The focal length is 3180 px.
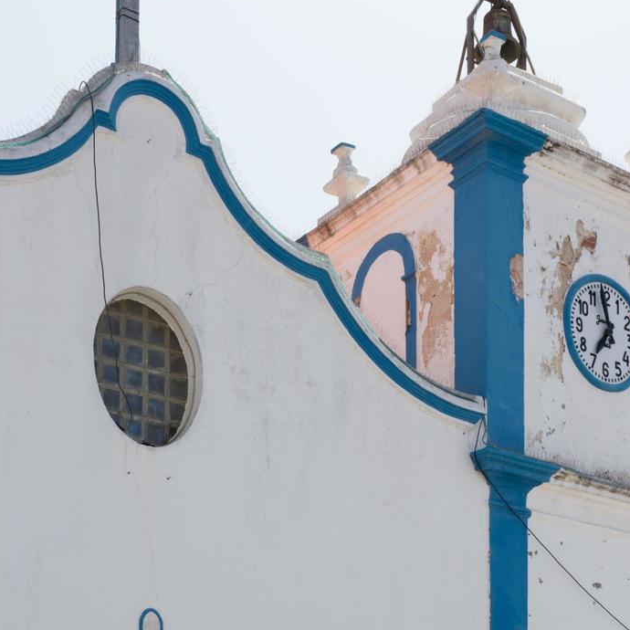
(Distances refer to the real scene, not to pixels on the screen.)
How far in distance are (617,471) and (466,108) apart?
10.2 feet

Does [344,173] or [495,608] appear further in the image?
[344,173]

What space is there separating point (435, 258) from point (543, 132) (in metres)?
1.36

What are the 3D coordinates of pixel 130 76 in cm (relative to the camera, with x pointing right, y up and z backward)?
(-108, 140, -1861)

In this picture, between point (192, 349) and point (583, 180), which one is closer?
point (192, 349)

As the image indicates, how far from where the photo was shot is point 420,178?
77.1ft

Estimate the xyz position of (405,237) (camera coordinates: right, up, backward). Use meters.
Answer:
(0.68, 0.58, -23.94)

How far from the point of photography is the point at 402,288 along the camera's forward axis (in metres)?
23.9

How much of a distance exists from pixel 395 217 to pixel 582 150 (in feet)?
5.99

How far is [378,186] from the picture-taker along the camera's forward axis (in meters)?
24.2

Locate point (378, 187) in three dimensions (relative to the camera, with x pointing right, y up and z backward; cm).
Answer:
(48, 97, -2425)

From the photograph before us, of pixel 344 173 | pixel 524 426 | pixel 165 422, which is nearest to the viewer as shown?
pixel 165 422

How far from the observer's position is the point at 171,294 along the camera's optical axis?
60.5 ft

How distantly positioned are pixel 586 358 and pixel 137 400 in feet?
18.6

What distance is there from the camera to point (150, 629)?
17302 mm

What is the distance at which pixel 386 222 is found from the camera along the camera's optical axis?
24.5 meters

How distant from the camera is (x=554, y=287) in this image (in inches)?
898

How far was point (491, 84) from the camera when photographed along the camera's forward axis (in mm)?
23663

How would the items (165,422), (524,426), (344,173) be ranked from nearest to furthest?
(165,422) → (524,426) → (344,173)

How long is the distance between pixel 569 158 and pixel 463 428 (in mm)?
2765

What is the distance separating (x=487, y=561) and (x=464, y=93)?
187 inches

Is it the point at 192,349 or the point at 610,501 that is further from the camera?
the point at 610,501

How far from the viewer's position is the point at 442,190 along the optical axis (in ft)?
75.9
